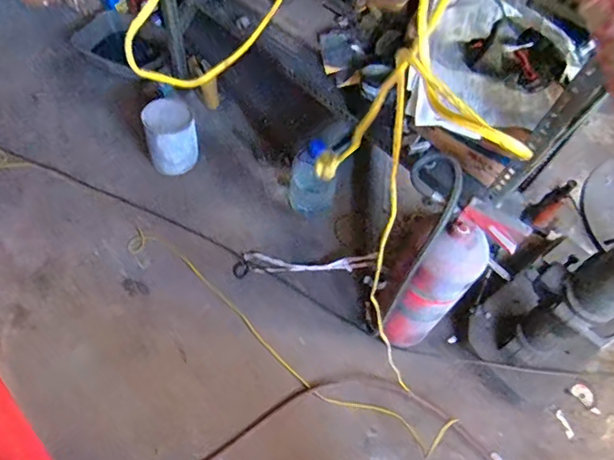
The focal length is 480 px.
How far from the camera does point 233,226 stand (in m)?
1.738

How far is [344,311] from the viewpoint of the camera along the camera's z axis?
151.1cm

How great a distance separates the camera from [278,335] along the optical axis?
1.528m

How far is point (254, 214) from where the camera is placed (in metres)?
1.729

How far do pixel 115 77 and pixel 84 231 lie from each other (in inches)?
27.28

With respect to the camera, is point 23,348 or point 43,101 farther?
point 43,101

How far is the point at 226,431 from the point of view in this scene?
132.8 cm

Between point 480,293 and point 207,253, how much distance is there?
867mm

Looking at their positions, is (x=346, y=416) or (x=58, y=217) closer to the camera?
(x=346, y=416)

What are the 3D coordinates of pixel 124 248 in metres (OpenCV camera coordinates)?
(-0.599, 0.061, 1.591)

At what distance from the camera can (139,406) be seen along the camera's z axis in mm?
1321

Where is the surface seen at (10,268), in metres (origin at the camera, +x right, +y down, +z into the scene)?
(-0.950, 0.123, 1.552)

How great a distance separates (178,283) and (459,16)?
1084mm

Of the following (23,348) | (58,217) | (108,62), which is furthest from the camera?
(108,62)

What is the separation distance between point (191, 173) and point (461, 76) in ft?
3.315

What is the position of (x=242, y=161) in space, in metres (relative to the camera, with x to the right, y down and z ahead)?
(-0.233, -0.247, 1.751)

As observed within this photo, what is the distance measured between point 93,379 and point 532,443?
1.231 m

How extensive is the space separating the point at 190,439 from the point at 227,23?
3.958 ft

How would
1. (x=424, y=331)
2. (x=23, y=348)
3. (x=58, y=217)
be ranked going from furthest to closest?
(x=58, y=217) → (x=23, y=348) → (x=424, y=331)

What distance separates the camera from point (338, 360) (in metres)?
1.485

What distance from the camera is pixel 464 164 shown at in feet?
3.827

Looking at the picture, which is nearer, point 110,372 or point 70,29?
point 110,372

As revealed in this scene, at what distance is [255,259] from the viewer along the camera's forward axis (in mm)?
1577
